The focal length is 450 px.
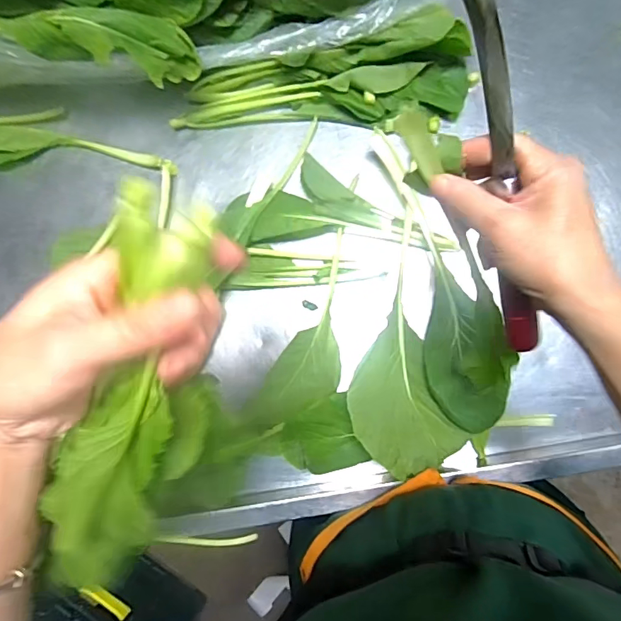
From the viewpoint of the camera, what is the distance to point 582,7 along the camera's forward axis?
19.64 inches

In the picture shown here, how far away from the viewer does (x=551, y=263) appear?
0.234 metres

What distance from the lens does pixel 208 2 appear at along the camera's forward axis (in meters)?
0.451

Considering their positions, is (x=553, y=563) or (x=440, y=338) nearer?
(x=553, y=563)

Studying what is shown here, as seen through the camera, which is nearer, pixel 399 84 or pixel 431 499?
pixel 431 499

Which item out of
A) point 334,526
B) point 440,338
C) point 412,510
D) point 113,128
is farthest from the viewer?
point 113,128

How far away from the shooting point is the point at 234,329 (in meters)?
0.513

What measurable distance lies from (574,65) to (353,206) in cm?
30.1

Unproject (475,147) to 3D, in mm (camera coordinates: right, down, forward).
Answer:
(97, -95, 263)

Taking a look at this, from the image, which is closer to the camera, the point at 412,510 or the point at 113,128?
the point at 412,510

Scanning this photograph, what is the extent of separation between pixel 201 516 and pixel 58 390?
1.033 ft

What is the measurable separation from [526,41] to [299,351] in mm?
433

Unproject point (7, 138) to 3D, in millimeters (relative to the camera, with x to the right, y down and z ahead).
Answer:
(-351, -200, 562)

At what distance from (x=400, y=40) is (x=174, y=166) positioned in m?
0.281

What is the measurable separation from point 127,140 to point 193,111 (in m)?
0.090

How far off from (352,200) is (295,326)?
149mm

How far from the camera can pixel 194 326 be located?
0.206 meters

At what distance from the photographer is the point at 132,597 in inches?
42.28

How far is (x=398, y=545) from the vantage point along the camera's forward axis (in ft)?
1.150

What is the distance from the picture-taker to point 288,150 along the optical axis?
0.521 meters

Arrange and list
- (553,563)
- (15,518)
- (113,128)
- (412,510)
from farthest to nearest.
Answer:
(113,128) → (412,510) → (553,563) → (15,518)

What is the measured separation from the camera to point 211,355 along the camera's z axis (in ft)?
1.677

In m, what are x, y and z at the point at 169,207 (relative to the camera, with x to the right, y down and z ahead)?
(-0.158, -0.116, 0.530)
